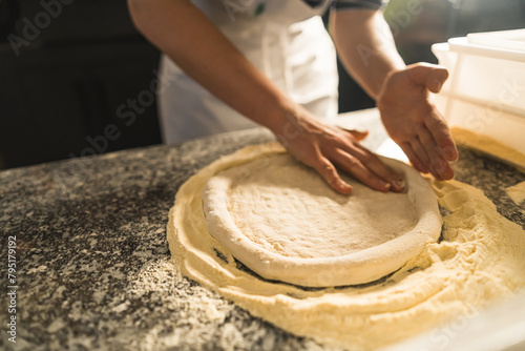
How far off is the pizza dough located at x=316, y=223 from whoever took this picture?
roughly 0.628 m
Estimate the distance from the camera to point x=124, y=263.
roughly 0.589 m
The pizza dough located at x=316, y=223 and point x=124, y=263: distance?
roughly 0.244 m
In this picture, how far from the camera is point x=78, y=244?
roughly 0.624 m
